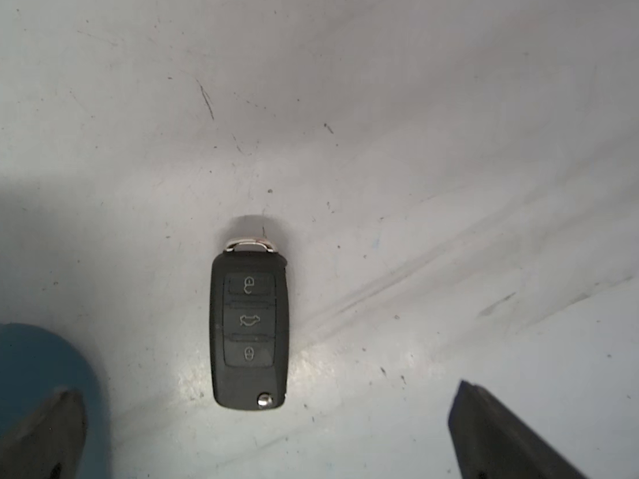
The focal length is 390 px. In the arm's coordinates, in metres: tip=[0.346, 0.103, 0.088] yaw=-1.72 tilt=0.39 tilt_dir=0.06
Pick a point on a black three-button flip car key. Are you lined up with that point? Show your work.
Black three-button flip car key: at (249, 333)
Where the gripper would land: (283, 312)
Offset right in the image ≈ -0.013 m
Offset up in the image ≈ -0.008 m
Image right, in the arm's axes = (cos(yaw), sin(yaw)) = (cos(-1.72), sin(-1.72)) = (-0.149, -0.989)
Image up, in the arm's axes = (-sin(yaw), cos(yaw)) = (0.989, -0.149)
Move = offset right × image right + offset up × image up = -0.013 × (-0.149, -0.989) + (-0.008) × (0.989, -0.149) = (-0.006, 0.014) m
Goal = tip + move = (0.346, 0.103) + (-0.006, 0.014) = (0.340, 0.117) m
Length of the move = √((-0.006)² + 0.014²) = 0.015 m
Lined up (within 0.02 m)? 0.015 < 0.02, so yes
